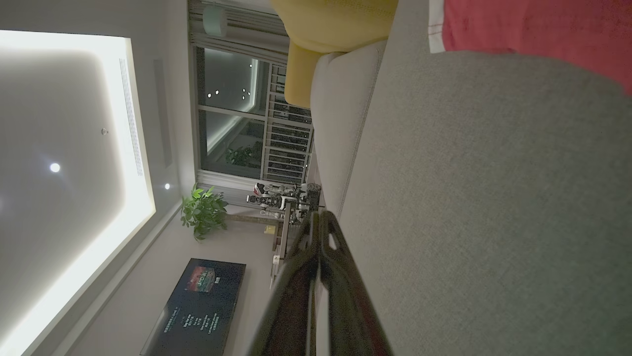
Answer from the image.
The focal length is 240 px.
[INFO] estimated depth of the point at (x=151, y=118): 3.28 m
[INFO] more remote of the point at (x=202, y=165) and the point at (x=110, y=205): the point at (x=202, y=165)
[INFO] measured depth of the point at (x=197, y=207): 3.62 m
